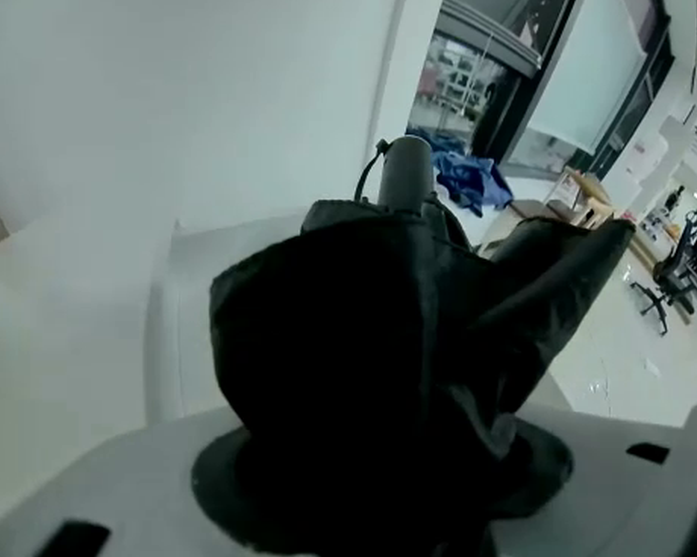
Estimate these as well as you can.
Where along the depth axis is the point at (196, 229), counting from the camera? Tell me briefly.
The depth is 57.2 centimeters.
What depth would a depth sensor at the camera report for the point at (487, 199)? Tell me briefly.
The camera is 87.3 centimeters from the point at (487, 199).
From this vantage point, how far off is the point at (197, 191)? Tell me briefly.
Close to 49.7 centimeters.
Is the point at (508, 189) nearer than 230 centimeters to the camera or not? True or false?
True.
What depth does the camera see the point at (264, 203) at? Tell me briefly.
I'd say 60.0 centimeters.
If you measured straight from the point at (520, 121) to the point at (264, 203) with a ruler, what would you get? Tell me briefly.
Roughly 137.3 centimeters.
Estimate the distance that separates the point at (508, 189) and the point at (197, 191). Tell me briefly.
About 132.5 centimeters apart.
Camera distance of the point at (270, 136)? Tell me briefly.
Approximately 46.8 centimeters.
